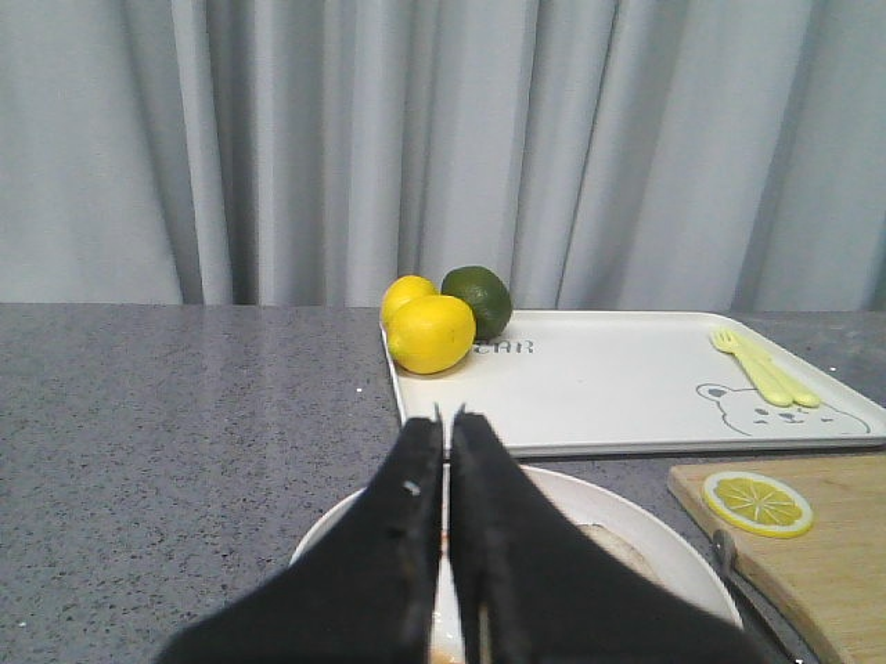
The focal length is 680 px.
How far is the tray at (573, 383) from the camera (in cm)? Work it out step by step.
True size ≈ 38.5 cm
Opposite edges: (393, 383), (839, 383)
Apparent size = 839 − 393 = 446 px
Depth = focal length × true size ÷ apparent size = 680 × 38.5 ÷ 446 = 58.7 cm
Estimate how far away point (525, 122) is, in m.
0.703
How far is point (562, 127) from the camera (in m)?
0.712
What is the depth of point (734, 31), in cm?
73.6
